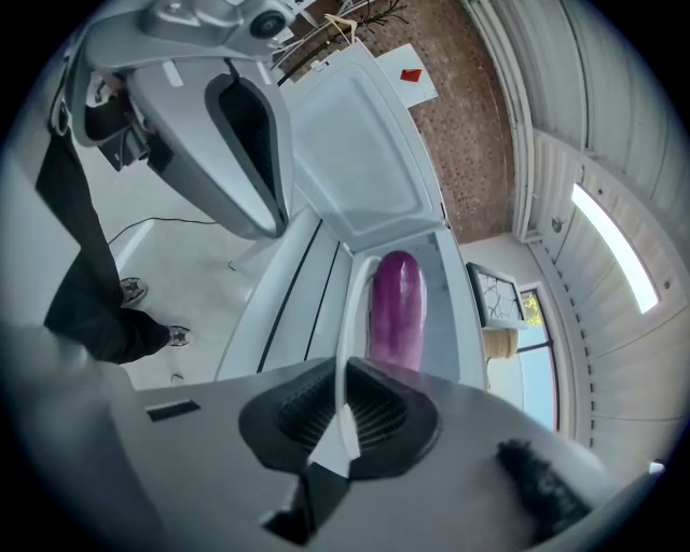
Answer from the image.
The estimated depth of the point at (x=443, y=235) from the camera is 29 centimeters.
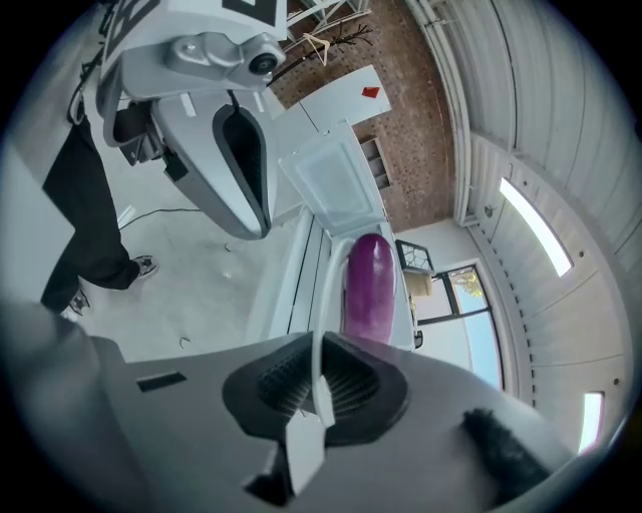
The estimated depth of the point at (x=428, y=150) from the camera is 185 centimeters.
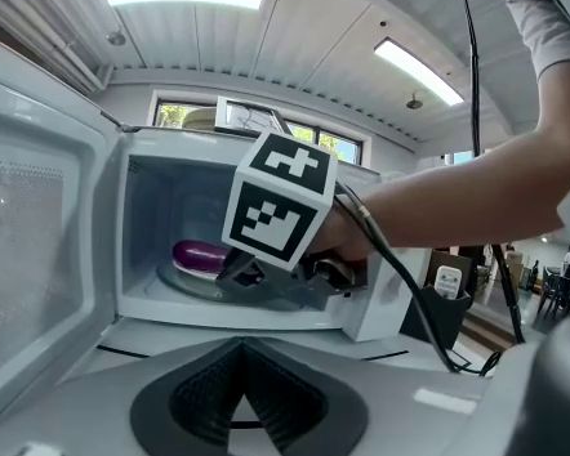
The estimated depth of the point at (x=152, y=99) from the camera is 218 centimeters.
